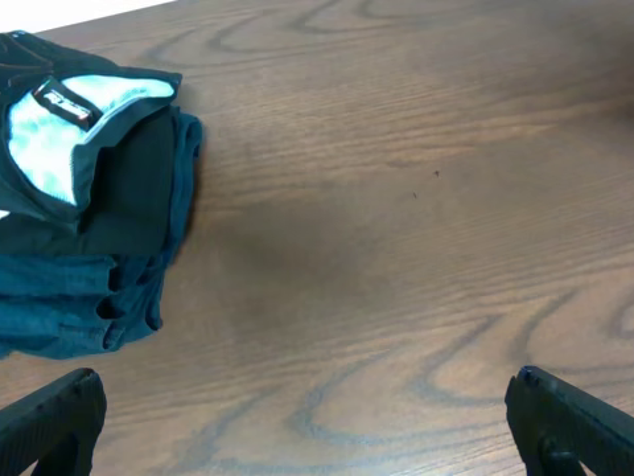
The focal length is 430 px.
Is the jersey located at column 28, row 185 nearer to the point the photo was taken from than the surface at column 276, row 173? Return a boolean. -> True
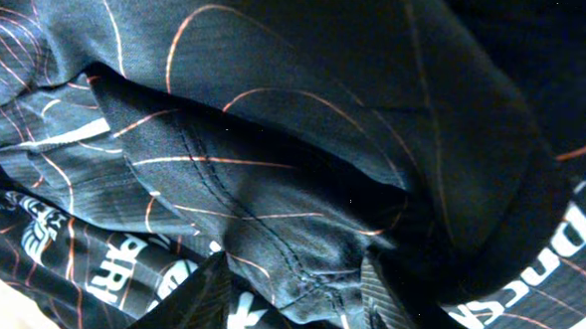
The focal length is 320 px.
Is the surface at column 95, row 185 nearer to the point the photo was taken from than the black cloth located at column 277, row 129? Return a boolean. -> False
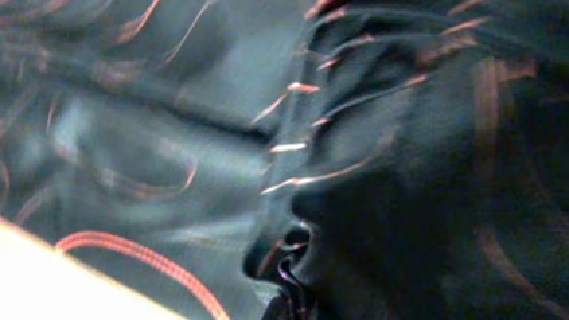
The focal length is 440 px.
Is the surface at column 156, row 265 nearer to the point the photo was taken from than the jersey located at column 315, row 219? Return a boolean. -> False
